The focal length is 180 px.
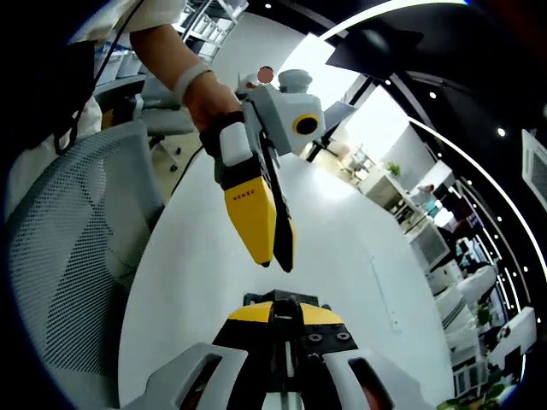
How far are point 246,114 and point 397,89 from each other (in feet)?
18.069

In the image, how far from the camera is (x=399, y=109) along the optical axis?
360.7 cm

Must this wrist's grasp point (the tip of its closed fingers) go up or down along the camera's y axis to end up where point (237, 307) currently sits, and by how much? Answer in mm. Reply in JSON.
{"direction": "down", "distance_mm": 68}

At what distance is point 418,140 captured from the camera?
410.7 centimetres

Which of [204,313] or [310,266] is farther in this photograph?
[310,266]

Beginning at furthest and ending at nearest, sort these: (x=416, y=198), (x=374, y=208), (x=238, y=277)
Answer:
(x=416, y=198), (x=374, y=208), (x=238, y=277)

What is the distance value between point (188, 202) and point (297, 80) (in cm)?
27.7

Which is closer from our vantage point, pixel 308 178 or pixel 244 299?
pixel 244 299

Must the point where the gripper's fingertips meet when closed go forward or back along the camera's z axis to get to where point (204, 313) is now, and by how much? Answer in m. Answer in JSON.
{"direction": "forward", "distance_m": 0.079}

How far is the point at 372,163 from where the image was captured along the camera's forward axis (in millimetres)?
4114

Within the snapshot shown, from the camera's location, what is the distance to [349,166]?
4560 millimetres

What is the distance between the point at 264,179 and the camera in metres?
0.124

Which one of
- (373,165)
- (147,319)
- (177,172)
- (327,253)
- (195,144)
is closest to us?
(147,319)

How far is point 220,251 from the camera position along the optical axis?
0.934ft

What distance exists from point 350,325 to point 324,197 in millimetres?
442

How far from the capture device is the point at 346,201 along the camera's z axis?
743 mm

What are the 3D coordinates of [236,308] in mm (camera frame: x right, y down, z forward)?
(-67, 131, 233)

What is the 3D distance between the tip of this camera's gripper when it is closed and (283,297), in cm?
12.2

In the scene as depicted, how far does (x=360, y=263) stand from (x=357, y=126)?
4831 millimetres

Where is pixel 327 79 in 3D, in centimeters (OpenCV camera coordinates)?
(104.0, -317.8, 318.7)

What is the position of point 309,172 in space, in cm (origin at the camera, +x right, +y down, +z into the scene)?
(11.5, -19.2, 73.7)

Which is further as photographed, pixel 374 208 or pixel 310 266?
pixel 374 208

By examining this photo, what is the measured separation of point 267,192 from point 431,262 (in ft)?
7.926

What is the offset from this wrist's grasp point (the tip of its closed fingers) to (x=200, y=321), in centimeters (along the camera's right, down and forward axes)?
(-11.1, 7.4, 6.7)

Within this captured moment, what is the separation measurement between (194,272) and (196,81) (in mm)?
260

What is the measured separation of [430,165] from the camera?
451.8 cm

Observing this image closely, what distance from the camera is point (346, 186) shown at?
88.7 centimetres
